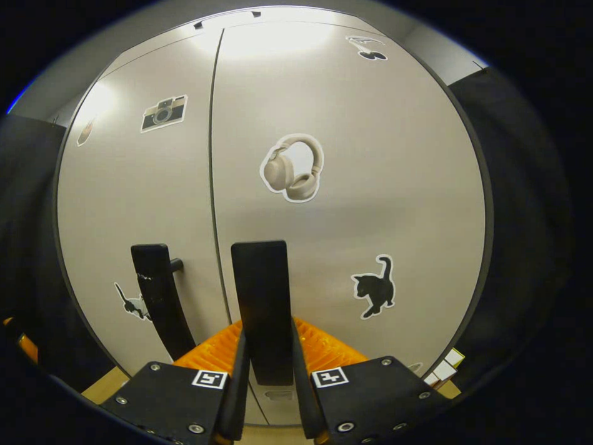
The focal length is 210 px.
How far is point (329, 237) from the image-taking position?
0.143m

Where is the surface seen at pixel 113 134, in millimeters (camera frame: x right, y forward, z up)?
(-196, 128, 116)

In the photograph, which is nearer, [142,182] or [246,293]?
[246,293]

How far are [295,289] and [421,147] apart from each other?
0.582 feet

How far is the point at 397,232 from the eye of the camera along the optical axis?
5.74 inches

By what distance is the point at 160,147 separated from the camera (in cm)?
13.2

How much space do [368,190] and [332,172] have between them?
3.2 cm

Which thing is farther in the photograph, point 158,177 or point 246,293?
point 158,177

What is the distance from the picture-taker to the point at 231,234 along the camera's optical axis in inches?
5.45

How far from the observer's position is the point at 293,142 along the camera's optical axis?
0.454 ft

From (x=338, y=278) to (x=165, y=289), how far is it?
12.2 cm

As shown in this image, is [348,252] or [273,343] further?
[348,252]

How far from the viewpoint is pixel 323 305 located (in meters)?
0.146

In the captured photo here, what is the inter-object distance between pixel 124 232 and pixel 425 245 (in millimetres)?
271

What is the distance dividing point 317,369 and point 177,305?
94mm

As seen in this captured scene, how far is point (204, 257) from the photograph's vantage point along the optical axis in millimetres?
138

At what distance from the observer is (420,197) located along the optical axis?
14.5 cm

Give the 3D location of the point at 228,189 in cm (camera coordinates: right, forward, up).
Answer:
(-4.9, 13.7, 2.7)

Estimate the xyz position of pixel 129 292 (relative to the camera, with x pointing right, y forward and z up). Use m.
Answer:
(-0.161, 0.133, -0.079)

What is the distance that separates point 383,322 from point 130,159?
0.964 ft

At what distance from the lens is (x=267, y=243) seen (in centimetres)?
10.7
